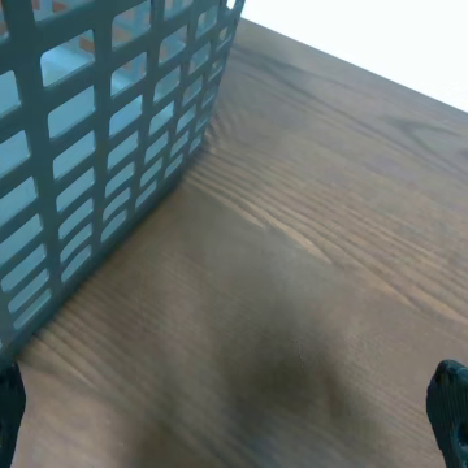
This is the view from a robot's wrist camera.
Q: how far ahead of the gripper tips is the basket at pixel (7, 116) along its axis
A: 6.4 cm
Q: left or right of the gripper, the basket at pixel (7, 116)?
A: left
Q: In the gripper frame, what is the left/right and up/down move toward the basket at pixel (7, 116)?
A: left: 6.7 cm / up: 4.8 cm
